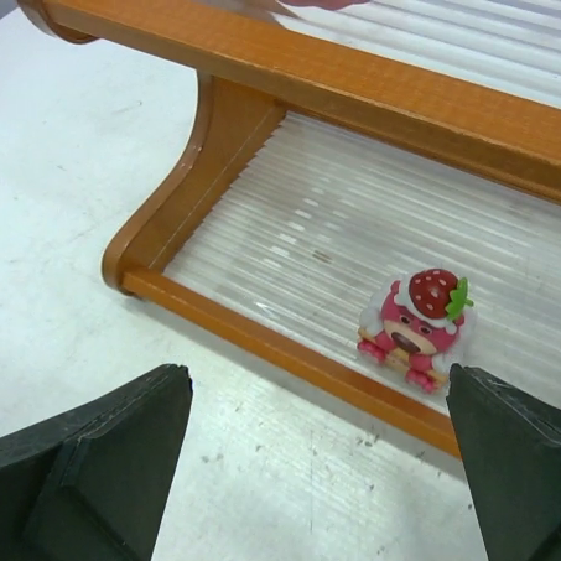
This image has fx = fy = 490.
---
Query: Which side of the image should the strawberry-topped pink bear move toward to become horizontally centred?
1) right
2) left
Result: 2) left
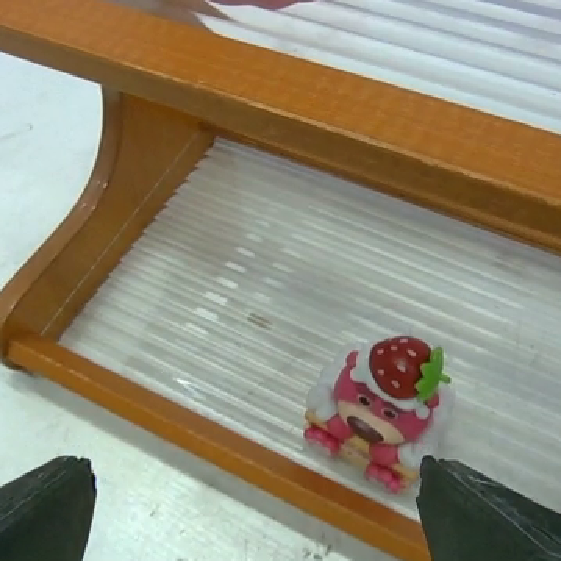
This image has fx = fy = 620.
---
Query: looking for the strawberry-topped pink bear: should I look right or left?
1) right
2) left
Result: 1) right
